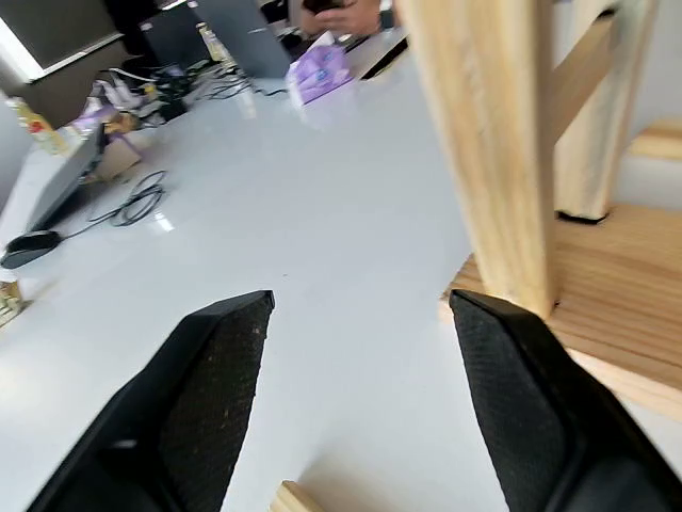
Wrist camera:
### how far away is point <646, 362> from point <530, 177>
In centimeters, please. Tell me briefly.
The distance separating point <530, 177> and point <646, 362> is roughly 12.6cm.

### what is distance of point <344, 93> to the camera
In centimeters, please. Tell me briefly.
Looking through the camera, point <344, 93> is about 66.8cm away.

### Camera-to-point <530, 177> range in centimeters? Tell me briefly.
The camera sees point <530, 177> at a depth of 12.4cm.

